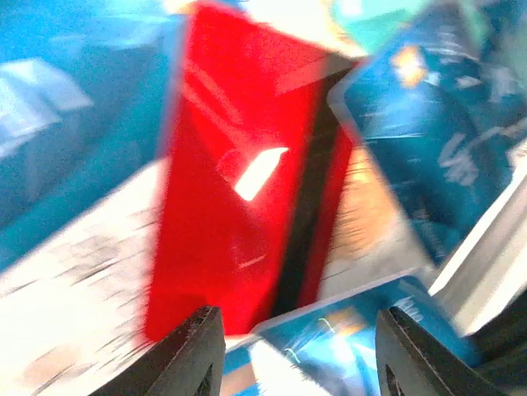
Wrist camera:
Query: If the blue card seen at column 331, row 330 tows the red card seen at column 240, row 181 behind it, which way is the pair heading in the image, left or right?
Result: Right
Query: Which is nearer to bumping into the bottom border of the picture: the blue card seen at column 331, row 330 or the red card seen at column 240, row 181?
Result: The blue card
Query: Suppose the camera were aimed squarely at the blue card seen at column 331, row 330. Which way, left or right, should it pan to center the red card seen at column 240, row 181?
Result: Left
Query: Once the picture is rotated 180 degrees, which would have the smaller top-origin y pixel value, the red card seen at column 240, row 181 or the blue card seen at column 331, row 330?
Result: The blue card
